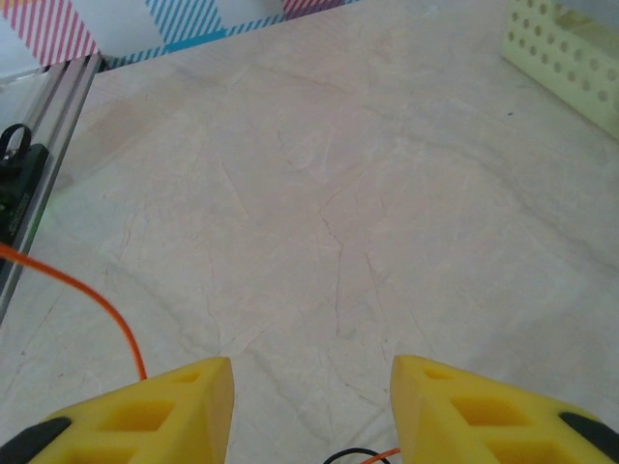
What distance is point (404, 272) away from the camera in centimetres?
22.3

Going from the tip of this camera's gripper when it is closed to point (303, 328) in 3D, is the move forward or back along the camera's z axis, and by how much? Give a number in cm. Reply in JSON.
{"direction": "forward", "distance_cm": 12.0}

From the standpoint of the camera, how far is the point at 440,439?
61mm

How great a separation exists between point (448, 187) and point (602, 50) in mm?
123

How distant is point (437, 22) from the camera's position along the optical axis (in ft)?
1.327

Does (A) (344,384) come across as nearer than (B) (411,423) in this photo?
No

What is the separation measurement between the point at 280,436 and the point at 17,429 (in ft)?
0.483

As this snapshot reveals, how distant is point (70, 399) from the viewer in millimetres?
211

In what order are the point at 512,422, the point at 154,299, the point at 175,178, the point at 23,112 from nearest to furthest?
1. the point at 512,422
2. the point at 154,299
3. the point at 175,178
4. the point at 23,112

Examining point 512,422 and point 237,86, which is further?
point 237,86

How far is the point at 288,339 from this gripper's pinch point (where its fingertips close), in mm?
120

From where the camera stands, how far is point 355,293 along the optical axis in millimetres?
220

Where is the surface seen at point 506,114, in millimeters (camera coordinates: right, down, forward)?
(156, -92, 292)

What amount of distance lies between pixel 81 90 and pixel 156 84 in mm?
106

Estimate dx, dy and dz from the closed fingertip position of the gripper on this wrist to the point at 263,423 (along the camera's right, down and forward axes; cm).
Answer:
(-2.2, 5.8, 9.2)

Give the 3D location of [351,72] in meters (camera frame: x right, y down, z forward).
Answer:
(0.046, -0.158, 0.372)

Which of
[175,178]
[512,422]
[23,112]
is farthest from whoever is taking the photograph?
[23,112]

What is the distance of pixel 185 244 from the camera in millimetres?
269

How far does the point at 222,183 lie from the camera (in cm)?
30.3

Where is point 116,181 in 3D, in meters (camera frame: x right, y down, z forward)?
(-0.165, -0.046, 0.330)

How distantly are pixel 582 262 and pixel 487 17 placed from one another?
0.305 metres

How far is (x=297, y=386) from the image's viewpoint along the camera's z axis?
0.193 meters

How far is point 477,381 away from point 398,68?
34.6 cm

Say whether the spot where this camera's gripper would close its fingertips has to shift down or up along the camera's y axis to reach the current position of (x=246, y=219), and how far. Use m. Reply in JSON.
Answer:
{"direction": "up", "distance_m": 0.045}

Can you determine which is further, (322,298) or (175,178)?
(175,178)

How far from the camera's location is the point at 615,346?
0.582 feet

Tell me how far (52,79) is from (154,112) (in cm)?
21.5
